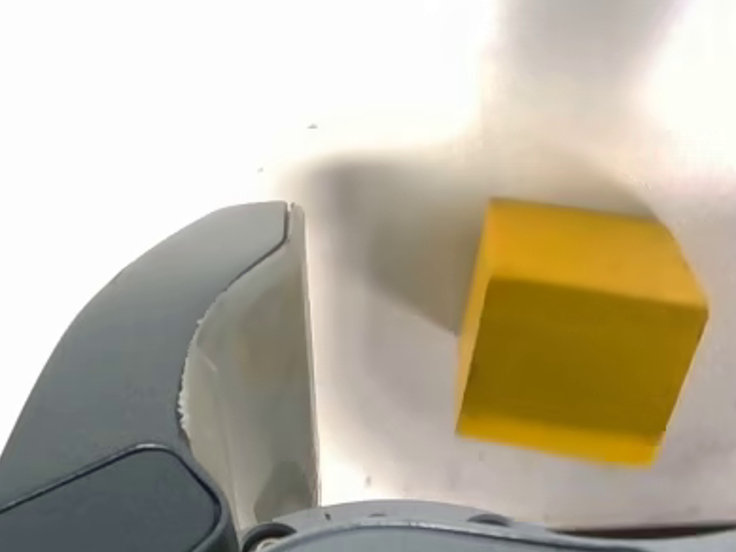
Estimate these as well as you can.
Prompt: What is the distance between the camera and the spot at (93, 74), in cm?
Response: 18 centimetres

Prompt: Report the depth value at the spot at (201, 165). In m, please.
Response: 0.18 metres

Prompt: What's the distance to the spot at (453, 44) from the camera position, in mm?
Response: 164 millimetres

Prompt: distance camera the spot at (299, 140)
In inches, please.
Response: 7 inches

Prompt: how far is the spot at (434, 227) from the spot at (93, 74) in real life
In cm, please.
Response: 9 centimetres

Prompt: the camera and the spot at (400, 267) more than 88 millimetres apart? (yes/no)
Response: Yes

